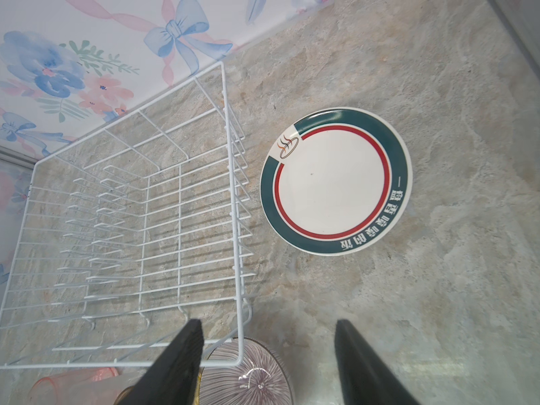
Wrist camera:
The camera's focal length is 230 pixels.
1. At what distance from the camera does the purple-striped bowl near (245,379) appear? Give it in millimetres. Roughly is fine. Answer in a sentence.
It's about 284 millimeters away.
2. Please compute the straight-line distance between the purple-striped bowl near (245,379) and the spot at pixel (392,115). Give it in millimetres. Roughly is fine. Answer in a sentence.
It comes to 376 millimeters.
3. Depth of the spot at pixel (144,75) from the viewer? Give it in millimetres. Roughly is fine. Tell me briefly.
Looks like 534 millimeters.
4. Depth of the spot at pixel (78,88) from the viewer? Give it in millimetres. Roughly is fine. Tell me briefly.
About 543 millimeters from the camera.
